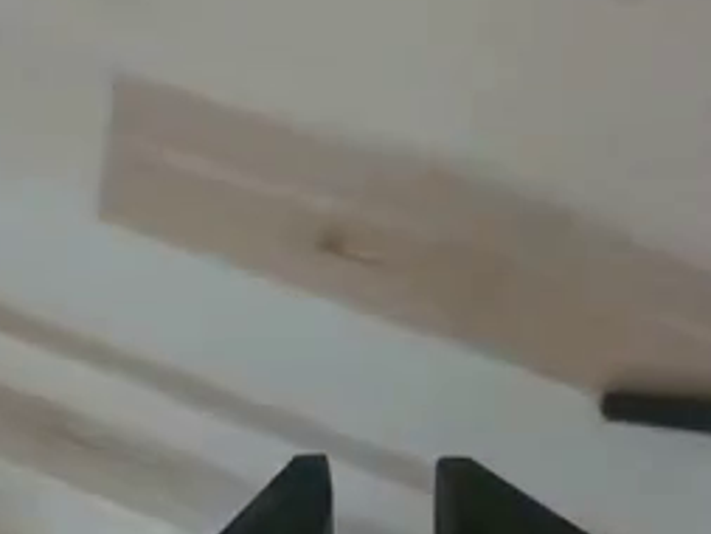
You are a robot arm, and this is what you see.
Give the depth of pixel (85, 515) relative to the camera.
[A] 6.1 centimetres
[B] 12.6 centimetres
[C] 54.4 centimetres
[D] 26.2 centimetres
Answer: D
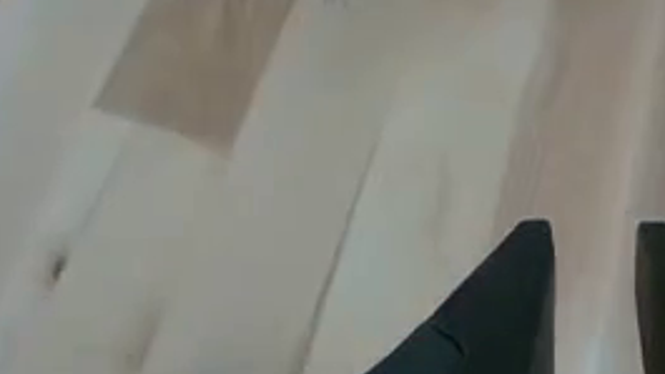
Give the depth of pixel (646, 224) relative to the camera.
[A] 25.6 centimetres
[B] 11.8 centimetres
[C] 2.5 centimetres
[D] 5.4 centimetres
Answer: B
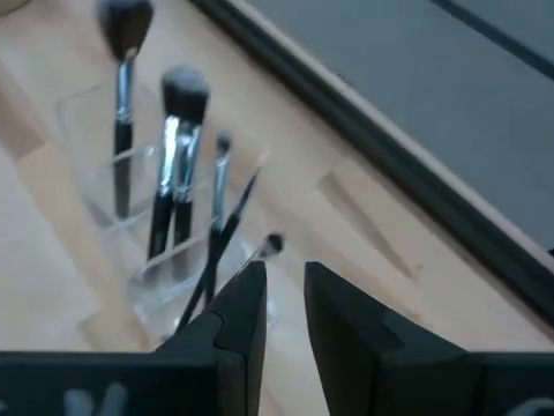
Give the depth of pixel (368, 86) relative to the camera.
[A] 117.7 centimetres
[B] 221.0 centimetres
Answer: A
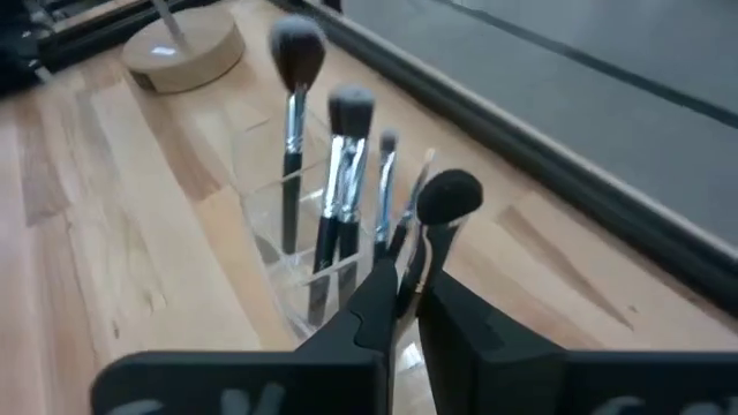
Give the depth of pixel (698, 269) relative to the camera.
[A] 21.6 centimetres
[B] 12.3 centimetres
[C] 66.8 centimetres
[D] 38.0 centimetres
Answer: A
